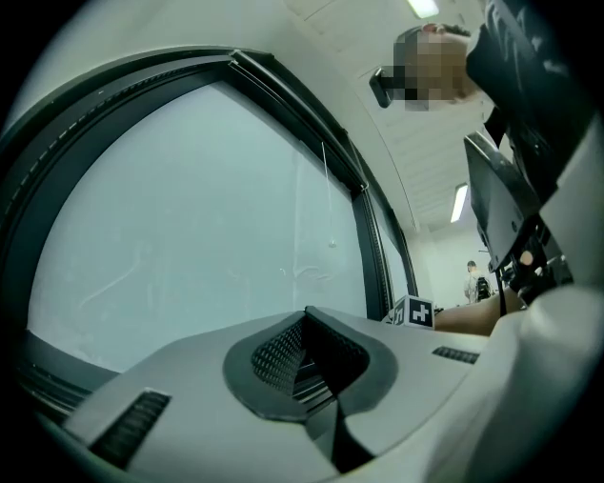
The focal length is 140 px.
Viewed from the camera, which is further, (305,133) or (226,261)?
(305,133)

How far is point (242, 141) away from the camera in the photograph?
28.3 centimetres

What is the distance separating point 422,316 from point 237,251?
0.35 m

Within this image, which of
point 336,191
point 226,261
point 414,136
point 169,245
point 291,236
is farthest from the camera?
point 414,136

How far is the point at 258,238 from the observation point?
0.26 meters

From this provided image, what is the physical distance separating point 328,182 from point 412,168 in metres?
1.74

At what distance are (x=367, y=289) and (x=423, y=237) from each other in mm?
2743

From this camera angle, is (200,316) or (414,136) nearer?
(200,316)

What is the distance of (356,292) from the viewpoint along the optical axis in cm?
46.7

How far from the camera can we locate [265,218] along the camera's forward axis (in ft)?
0.91

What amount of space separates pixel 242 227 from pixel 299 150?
1.280 feet

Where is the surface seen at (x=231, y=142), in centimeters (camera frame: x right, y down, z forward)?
(-15.3, -21.7, 26.1)

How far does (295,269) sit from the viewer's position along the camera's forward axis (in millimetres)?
302

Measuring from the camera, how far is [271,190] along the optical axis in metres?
0.31

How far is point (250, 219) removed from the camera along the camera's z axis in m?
0.25

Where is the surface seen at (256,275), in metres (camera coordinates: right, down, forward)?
(-0.076, 0.057, 0.231)

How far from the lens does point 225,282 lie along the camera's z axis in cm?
18.9

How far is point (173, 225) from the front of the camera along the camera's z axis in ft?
0.51

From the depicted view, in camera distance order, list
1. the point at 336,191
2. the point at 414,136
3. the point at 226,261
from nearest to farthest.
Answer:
1. the point at 226,261
2. the point at 336,191
3. the point at 414,136

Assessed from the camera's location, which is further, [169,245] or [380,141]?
[380,141]

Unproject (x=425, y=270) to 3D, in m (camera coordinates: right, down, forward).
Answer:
(2.212, 0.513, 2.083)

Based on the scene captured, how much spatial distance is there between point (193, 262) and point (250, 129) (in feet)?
1.17

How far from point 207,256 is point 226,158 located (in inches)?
7.73
